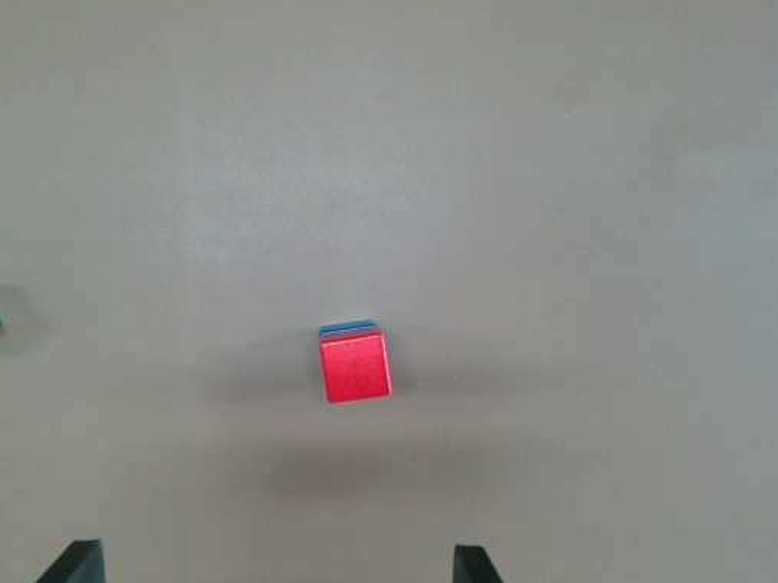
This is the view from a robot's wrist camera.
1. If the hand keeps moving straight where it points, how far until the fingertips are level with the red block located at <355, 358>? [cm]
Close to 30 centimeters.
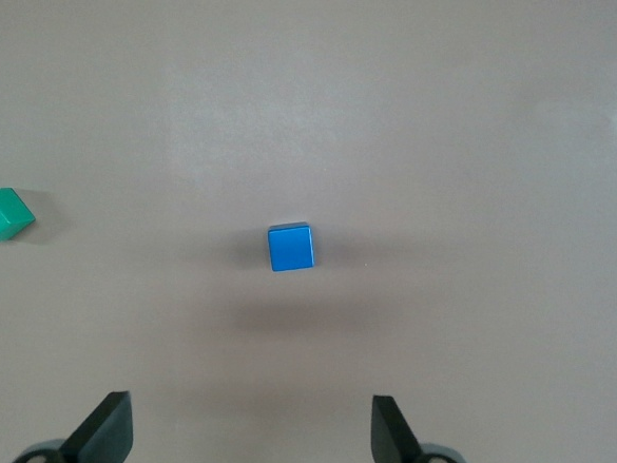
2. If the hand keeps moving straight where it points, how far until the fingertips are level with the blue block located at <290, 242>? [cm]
Close to 32 centimeters.
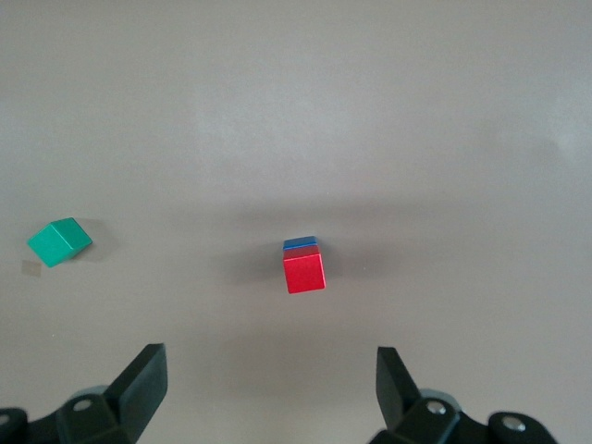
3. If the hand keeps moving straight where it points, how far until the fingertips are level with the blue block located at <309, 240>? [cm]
Close to 37 centimeters.
